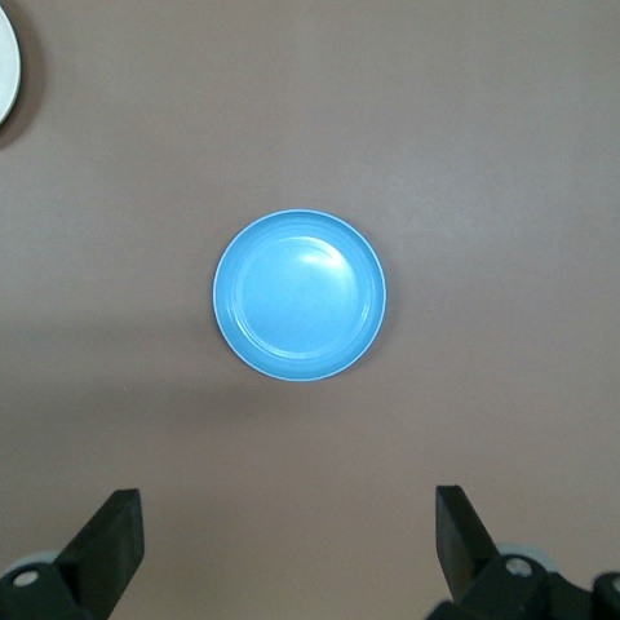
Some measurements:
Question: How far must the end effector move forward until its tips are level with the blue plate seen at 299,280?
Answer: 432 mm

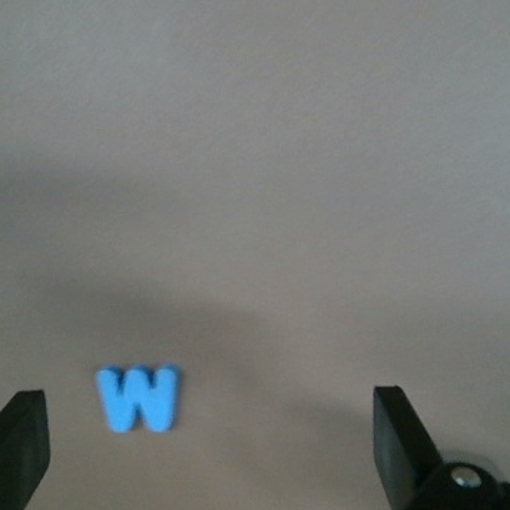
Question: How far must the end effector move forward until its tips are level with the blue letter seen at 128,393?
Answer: 101 mm

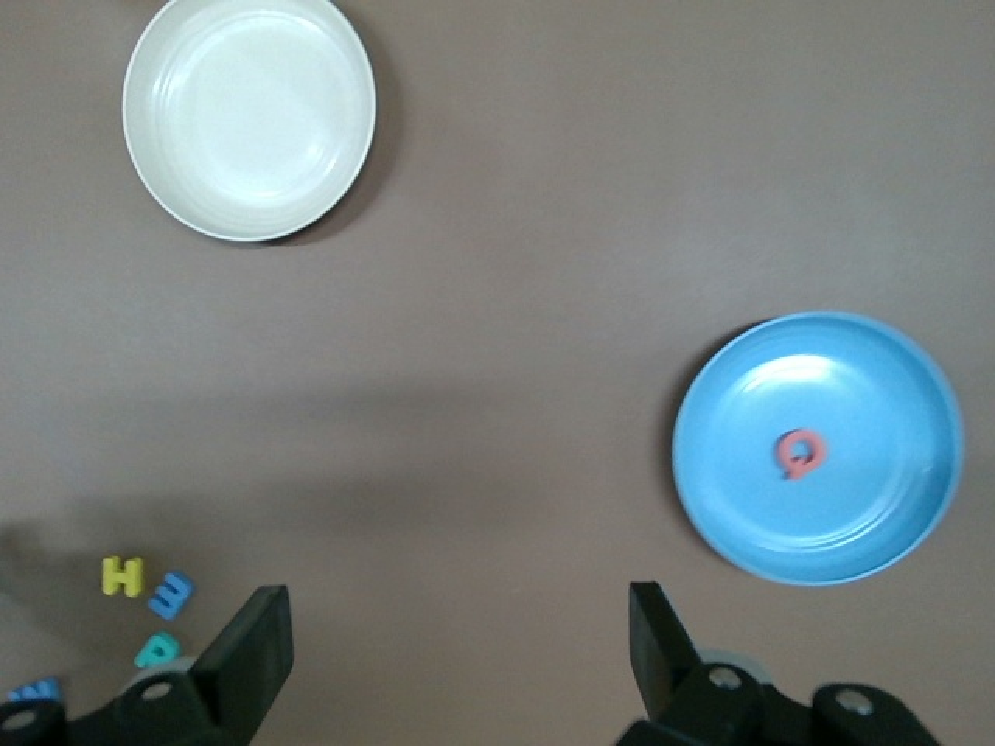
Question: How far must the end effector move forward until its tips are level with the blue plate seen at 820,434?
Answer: 276 mm

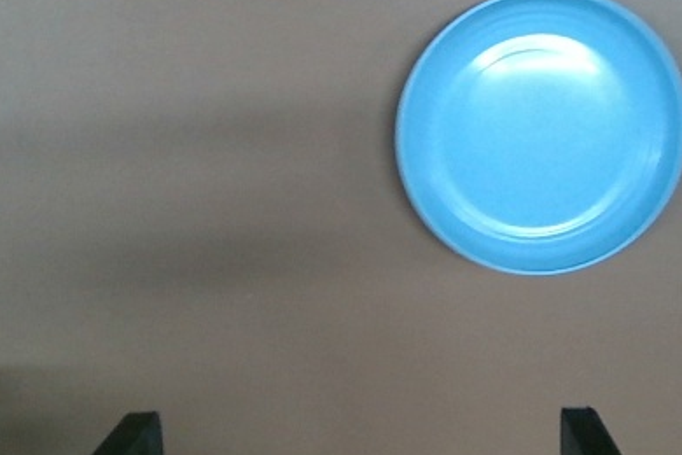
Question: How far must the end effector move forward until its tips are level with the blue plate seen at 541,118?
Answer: 321 mm

